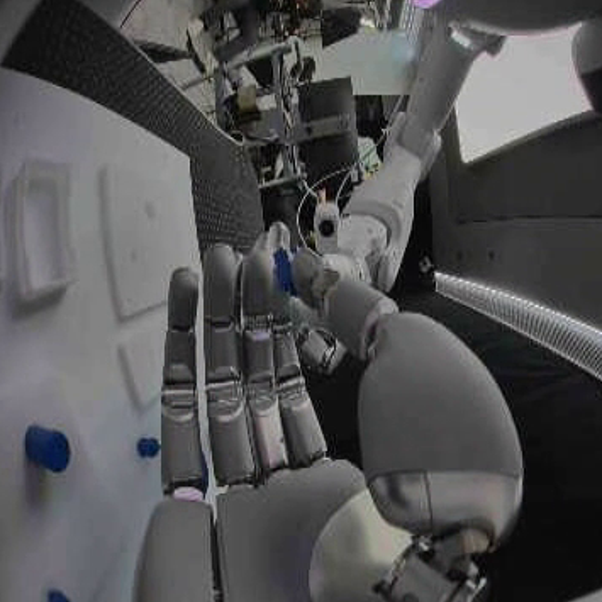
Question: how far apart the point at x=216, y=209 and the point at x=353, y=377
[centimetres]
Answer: 133.1 centimetres

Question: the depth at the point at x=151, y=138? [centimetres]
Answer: 20.7 centimetres

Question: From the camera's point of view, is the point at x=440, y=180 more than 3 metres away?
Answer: nope

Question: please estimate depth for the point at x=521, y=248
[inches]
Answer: 48.9 inches

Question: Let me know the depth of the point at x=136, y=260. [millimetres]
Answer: 182 millimetres

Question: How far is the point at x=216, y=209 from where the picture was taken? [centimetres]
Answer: 37.8 centimetres

